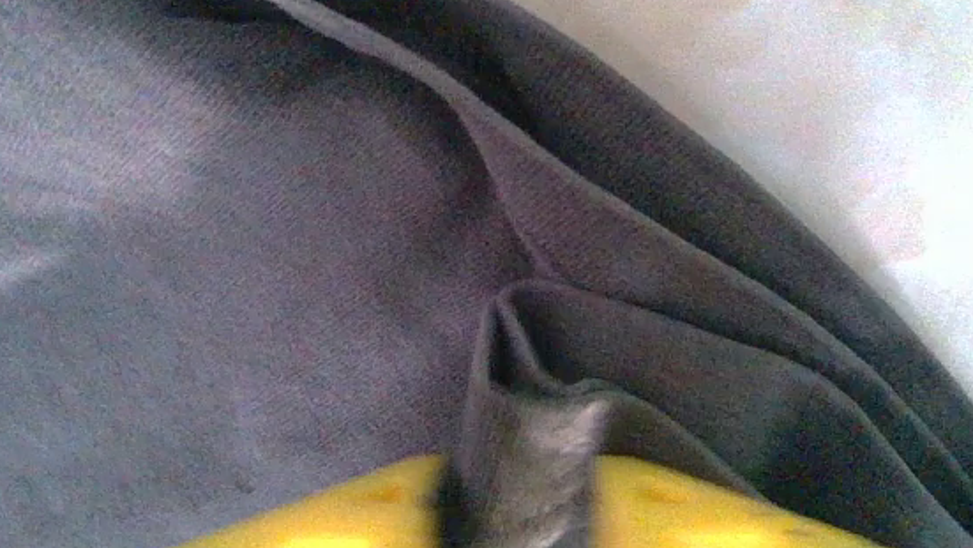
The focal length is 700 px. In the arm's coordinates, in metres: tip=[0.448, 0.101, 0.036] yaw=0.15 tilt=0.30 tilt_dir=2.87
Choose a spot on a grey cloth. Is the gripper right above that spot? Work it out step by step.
Grey cloth: at (299, 204)
Going straight down, the gripper lands at: (522, 491)
Gap right in the picture ≈ -0.040 m
Gap up in the picture ≈ 0.032 m
Picture right, in the arm's axes = (cos(yaw), sin(yaw)) = (cos(0.15), sin(0.15)) = (0.989, 0.149)
Picture up, in the arm's axes = (-sin(yaw), cos(yaw)) = (-0.149, 0.989)
Move = gap right × picture right + gap up × picture up = -0.040 × (0.989, 0.149) + 0.032 × (-0.149, 0.989) = (-0.044, 0.026) m
New position = tip + move = (0.448, 0.101) + (-0.044, 0.026) = (0.404, 0.127) m
Length of the move = √((-0.044)² + 0.026²) = 0.051 m
Lined up (within 0.02 m)? 0.051 ≥ 0.02, so no
